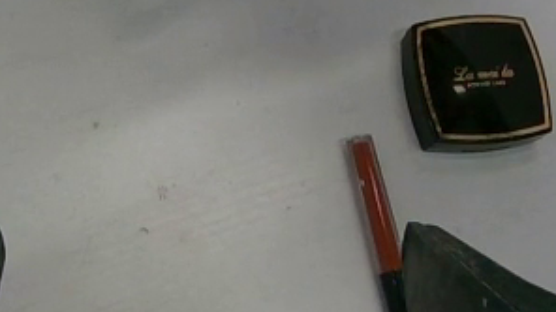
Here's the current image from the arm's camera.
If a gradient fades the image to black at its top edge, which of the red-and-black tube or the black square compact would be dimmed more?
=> The black square compact
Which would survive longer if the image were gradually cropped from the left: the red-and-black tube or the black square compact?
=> The black square compact
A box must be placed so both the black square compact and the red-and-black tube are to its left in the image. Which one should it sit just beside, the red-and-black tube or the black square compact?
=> The black square compact
